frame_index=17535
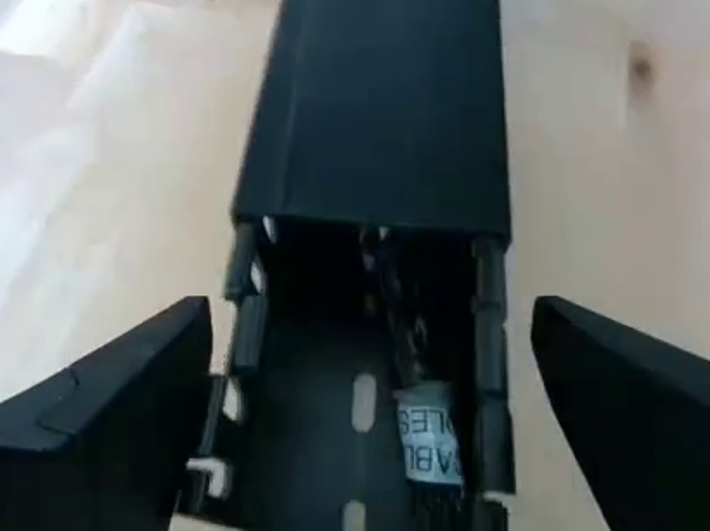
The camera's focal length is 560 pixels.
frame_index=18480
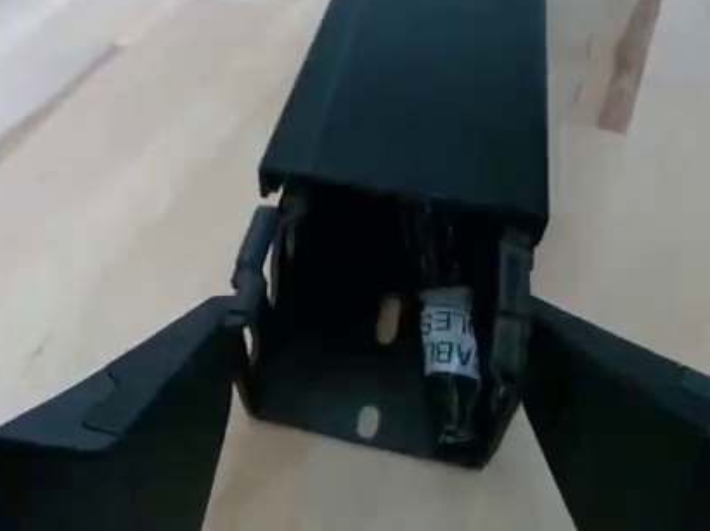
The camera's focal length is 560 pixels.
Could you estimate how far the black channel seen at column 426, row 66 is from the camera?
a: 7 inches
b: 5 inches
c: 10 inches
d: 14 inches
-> b
